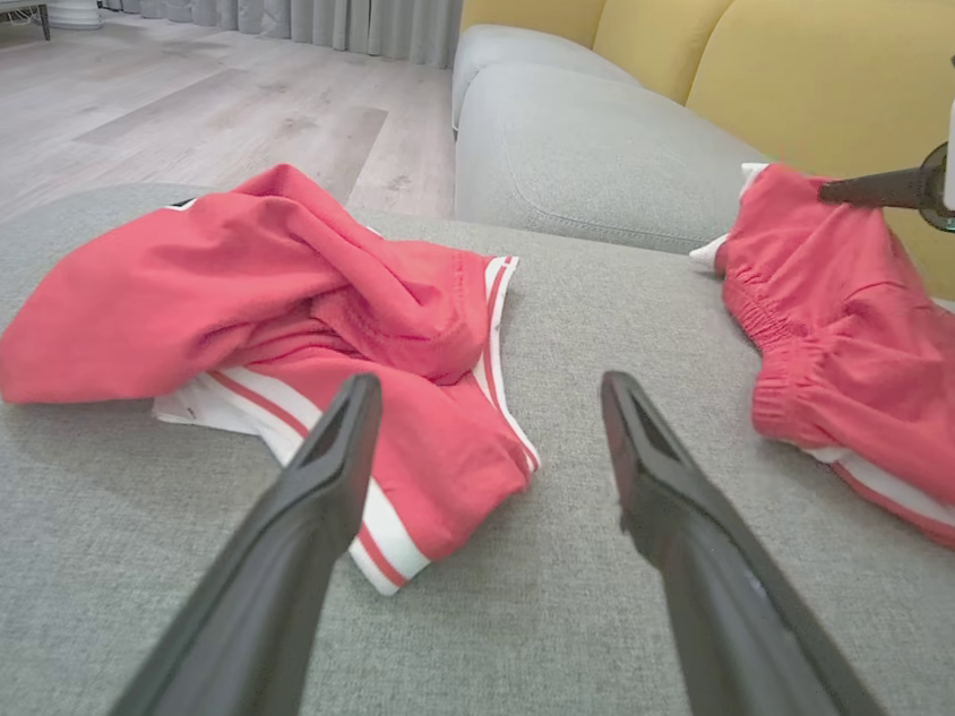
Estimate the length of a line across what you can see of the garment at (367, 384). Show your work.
Real span ≈ 17.5 cm
Opposite edges: (90, 243), (535, 469)
Span in the image = √((535 - 90)² + (469 - 243)²) = 499 px
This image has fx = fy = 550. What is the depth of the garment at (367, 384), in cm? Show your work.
Distance = focal length × real span / span in the image = 550 × 17.5 / 499 = 19.3 cm
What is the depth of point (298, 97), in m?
2.127
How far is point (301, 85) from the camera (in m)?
2.336
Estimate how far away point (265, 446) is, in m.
0.197
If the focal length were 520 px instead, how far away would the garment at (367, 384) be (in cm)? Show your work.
Distance = focal length × real span / span in the image = 520 × 17.5 / 499 = 18.2 cm
